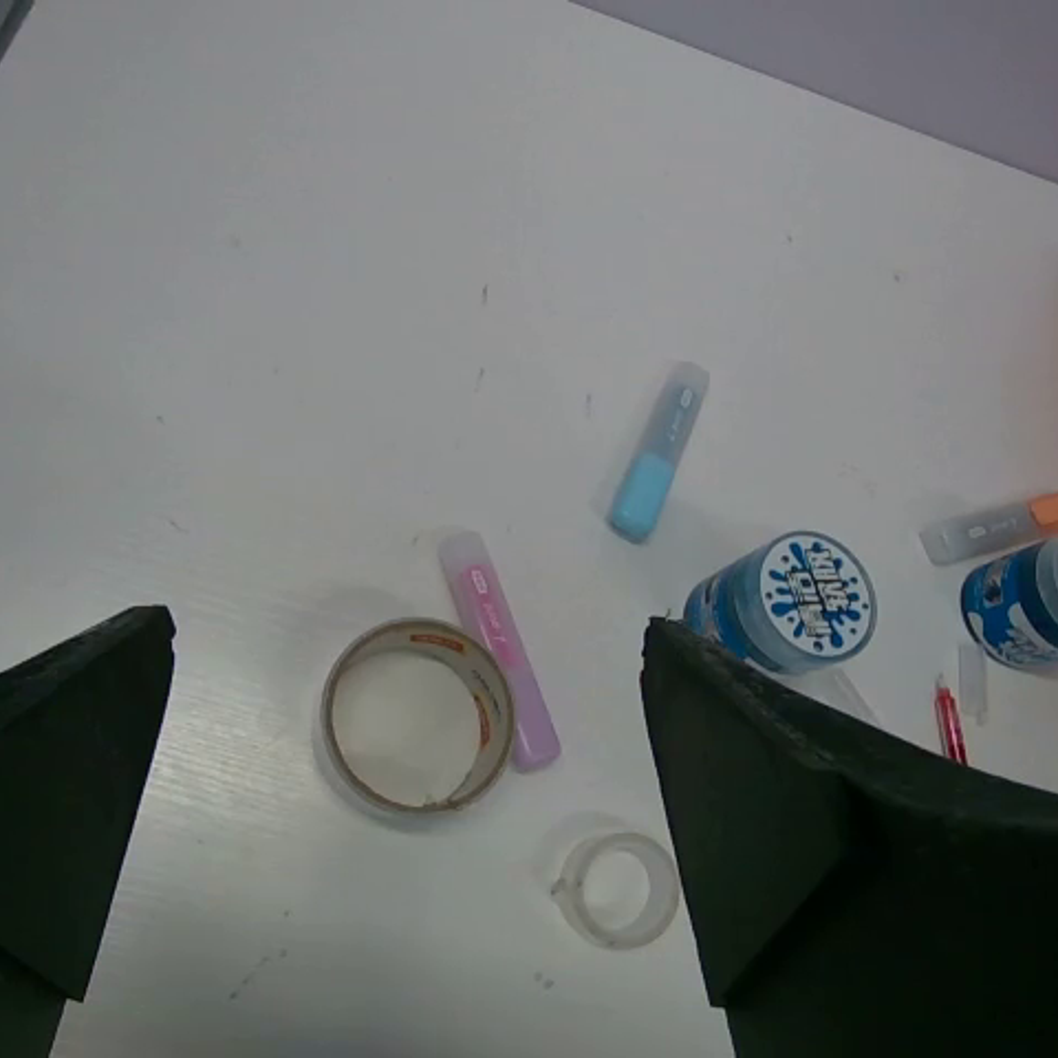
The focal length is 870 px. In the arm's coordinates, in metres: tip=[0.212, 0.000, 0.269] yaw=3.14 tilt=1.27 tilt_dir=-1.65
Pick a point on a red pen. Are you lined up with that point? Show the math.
Red pen: pixel (948, 717)
Where the gripper would land if it went straight down: (285, 786)
Offset right in the image ~ 0.357 m
Offset up in the image ~ 0.046 m
Image right, in the arm's axes = (cos(yaw), sin(yaw)) = (cos(3.14), sin(3.14)) = (-1.000, 0.002)
Image up, in the arm's axes = (-sin(yaw), cos(yaw)) = (-0.002, -1.000)
Move = offset right * image right + offset up * image up = 0.357 * (-1.000, 0.002) + 0.046 * (-0.002, -1.000) = (-0.357, -0.045) m
Target = tip + move = (0.212, 0.000) + (-0.357, -0.045) = (-0.145, -0.045) m
Distance to move = sqrt((-0.357)**2 + (-0.045)**2) = 0.360 m
Lined up (within 0.02 m)? 0.360 >= 0.02, so no
